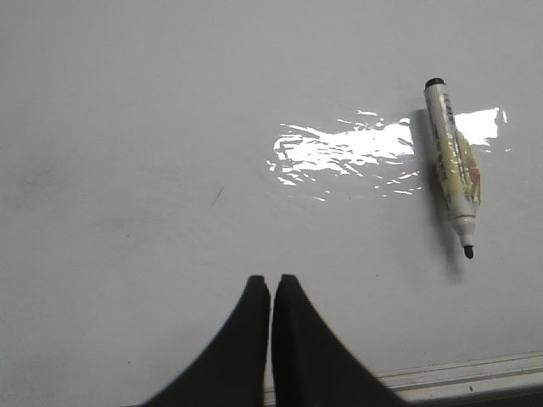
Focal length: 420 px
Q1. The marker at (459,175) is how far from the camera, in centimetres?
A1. ~25.1 cm

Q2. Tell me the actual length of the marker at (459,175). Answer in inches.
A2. ~4.0 in

